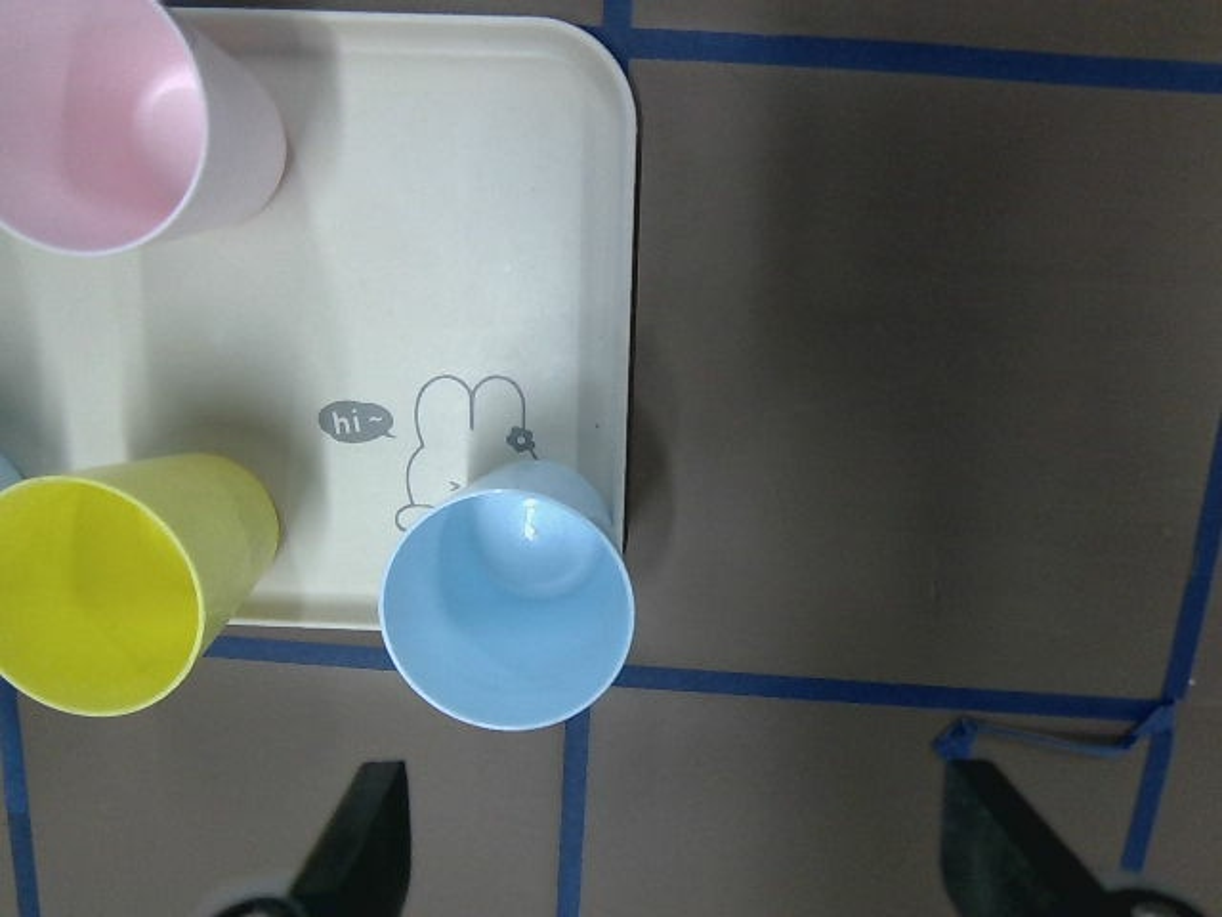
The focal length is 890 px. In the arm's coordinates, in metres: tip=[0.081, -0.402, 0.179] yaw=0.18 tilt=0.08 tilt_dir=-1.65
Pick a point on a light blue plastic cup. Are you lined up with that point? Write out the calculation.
Light blue plastic cup: pixel (506, 616)
Where the gripper would land: (660, 517)
Error right in the picture ~ -0.058 m
Error up in the picture ~ -0.030 m
Picture right, in the arm's axes = (cos(yaw), sin(yaw)) = (cos(0.18), sin(0.18)) = (0.984, 0.179)
Picture up, in the arm's axes = (-sin(yaw), cos(yaw)) = (-0.179, 0.984)
Move = error right * picture right + error up * picture up = -0.058 * (0.984, 0.179) + (-0.030) * (-0.179, 0.984) = (-0.052, -0.040) m
Target = tip + move = (0.081, -0.402) + (-0.052, -0.040) = (0.029, -0.442) m
Distance to move = sqrt((-0.052)**2 + (-0.040)**2) = 0.066 m
Lined up (within 0.02 m)? 0.066 >= 0.02, so no
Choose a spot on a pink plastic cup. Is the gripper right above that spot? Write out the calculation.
Pink plastic cup: pixel (138, 134)
Where the gripper would land: (660, 517)
Error right in the picture ~ -0.179 m
Error up in the picture ~ 0.144 m
Picture right, in the arm's axes = (cos(yaw), sin(yaw)) = (cos(0.18), sin(0.18)) = (0.984, 0.179)
Picture up, in the arm's axes = (-sin(yaw), cos(yaw)) = (-0.179, 0.984)
Move = error right * picture right + error up * picture up = -0.179 * (0.984, 0.179) + 0.144 * (-0.179, 0.984) = (-0.202, 0.110) m
Target = tip + move = (0.081, -0.402) + (-0.202, 0.110) = (-0.121, -0.292) m
Distance to move = sqrt((-0.202)**2 + 0.110**2) = 0.230 m
Lined up (within 0.02 m)? 0.230 >= 0.02, so no
